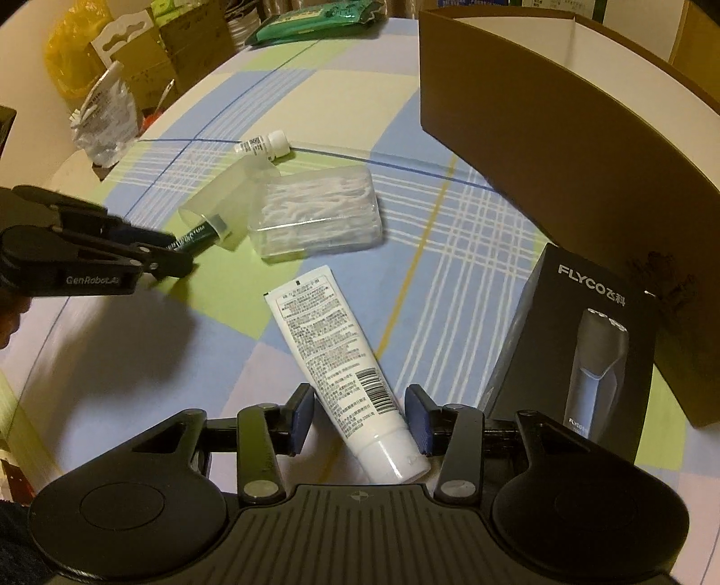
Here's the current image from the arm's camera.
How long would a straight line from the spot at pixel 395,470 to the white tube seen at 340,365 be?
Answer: 0.06 metres
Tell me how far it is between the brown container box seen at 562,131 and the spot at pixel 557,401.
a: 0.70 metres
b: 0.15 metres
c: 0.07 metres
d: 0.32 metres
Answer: b: 0.15 metres
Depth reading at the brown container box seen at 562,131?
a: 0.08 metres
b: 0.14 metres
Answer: b: 0.14 metres
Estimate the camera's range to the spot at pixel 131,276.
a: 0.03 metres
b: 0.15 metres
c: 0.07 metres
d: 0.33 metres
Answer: b: 0.15 metres
